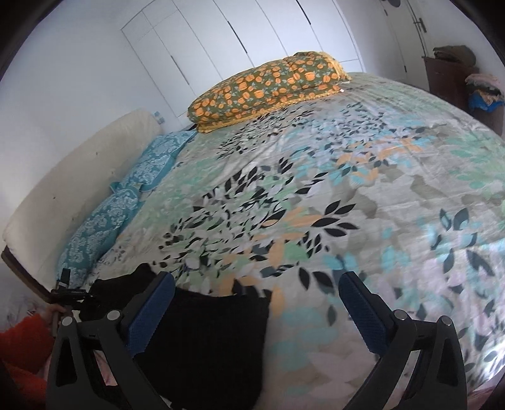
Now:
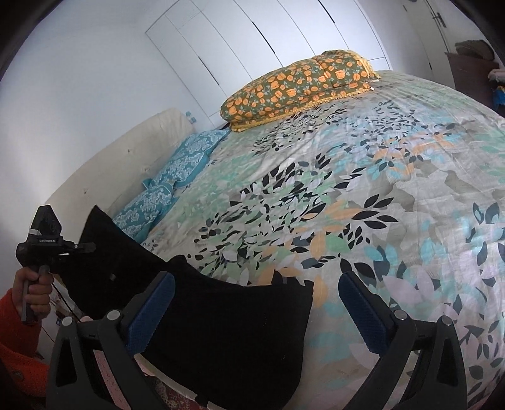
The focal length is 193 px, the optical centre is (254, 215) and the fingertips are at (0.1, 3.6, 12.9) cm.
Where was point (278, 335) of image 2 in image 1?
[239, 344]
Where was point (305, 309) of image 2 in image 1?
[264, 318]
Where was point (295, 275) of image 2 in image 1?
[254, 284]
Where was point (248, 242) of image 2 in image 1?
[210, 249]
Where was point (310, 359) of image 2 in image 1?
[270, 367]
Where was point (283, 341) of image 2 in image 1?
[244, 349]
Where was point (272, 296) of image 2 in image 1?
[235, 303]
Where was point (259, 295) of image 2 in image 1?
[223, 302]
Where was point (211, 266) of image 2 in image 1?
[175, 274]
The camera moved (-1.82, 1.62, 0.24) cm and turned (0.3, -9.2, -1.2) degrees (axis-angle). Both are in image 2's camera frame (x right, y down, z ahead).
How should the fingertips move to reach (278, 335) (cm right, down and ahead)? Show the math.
Same point in image 1: (239, 344)
Lens distortion: too large to triangulate
Estimated depth ≈ 19.7 cm
Right of the camera ≈ 2.9 cm
Down from the camera ≈ 14.3 cm
Offset = (right, down, depth) - fingertips = (2.9, 14.3, 19.7) - (0.1, 3.6, 12.9) = (2.8, 10.7, 6.8) cm
Between the fingers? no
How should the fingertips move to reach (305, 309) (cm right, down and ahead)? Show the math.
Same point in image 1: (264, 318)
Lens distortion: noticeable, but triangulation still works here
Corrected for the turn = (264, 318) rotated by (-0.3, 9.2, 1.2) degrees = (293, 322)
Parallax in y = 322 - 309 = 13 px
Pixels from centre = 322 - 215 = 107 px
Depth = (focal length * move down - pixels from centre * move ahead) / parallax = (193 * 1.62 - 107 * 0.24) / 13 = (312.66 - 25.68) / 13 = 286.98 / 13 = 22.1 cm
Right of the camera ≈ 6.6 cm
Down from the camera ≈ 12.1 cm
Offset = (right, down, depth) - fingertips = (6.6, 12.1, 22.1) - (0.1, 3.6, 12.9) = (6.5, 8.5, 9.2) cm
Between the fingers? no
